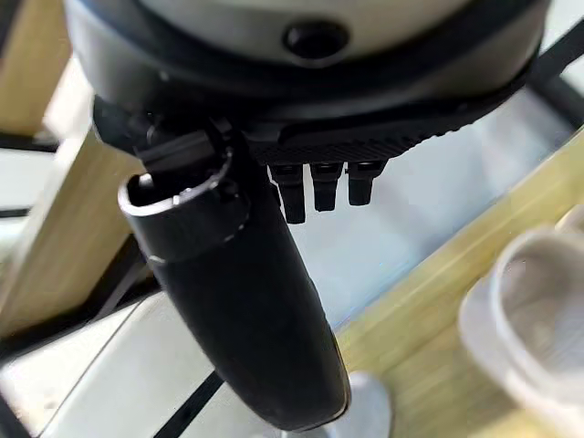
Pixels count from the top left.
From where this photo was taken, how far away is the spot at (547, 184)? Report lengths in meters.
Answer:
The depth of the spot at (547, 184) is 0.262 m.
Looking at this photo, what's the depth of the spot at (255, 305)? Report lengths in meters.
Answer:
In this image, the depth of the spot at (255, 305) is roughly 0.063 m.
How far from the camera would you say the spot at (270, 233) is? Report lengths in meters.
Answer:
From the lens, the spot at (270, 233) is about 0.061 m away.
Can you tell how far the spot at (497, 215) is from the camera? Report lengths in meters.
Answer:
The distance from the camera to the spot at (497, 215) is 0.281 m.
Which of the spot at (249, 387) and the spot at (570, 335) is the camera farther from?
Answer:
Between the spot at (570, 335) and the spot at (249, 387), the one that lies farther from the camera is the spot at (570, 335).
